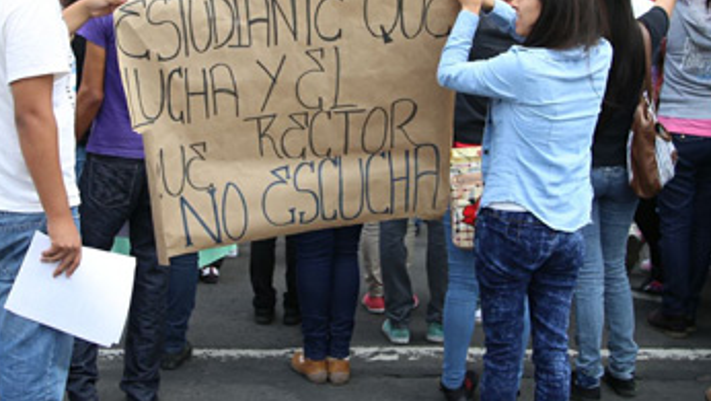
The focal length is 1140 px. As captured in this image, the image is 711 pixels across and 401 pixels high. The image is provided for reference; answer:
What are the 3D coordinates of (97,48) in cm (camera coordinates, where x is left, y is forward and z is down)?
(97, 422, -57)

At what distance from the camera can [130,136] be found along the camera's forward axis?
4.31 metres

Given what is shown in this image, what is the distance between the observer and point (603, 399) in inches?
194

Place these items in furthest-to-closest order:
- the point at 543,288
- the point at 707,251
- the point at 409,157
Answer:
the point at 707,251 > the point at 409,157 > the point at 543,288

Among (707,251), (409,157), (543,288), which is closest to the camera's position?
(543,288)

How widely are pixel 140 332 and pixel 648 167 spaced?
2.10 metres

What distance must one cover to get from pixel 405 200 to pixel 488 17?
790 mm

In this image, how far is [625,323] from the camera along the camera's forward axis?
486 centimetres

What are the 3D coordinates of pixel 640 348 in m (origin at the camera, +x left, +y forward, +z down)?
(-1.37, 5.60, 0.71)

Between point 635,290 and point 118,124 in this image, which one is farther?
point 635,290

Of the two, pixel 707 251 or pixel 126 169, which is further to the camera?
pixel 707 251

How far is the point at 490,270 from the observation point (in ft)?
12.3

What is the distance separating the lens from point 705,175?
563 centimetres

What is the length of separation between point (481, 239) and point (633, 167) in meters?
1.11

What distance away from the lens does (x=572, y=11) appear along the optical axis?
141 inches

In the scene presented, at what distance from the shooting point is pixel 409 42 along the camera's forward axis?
14.3 feet

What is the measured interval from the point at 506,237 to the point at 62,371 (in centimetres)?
143

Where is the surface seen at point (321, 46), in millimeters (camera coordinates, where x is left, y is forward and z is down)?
(130, 4343, -591)

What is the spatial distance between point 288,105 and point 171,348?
138 centimetres

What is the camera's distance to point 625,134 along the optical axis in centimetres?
465

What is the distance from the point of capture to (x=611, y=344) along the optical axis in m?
4.92

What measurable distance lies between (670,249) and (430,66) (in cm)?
193
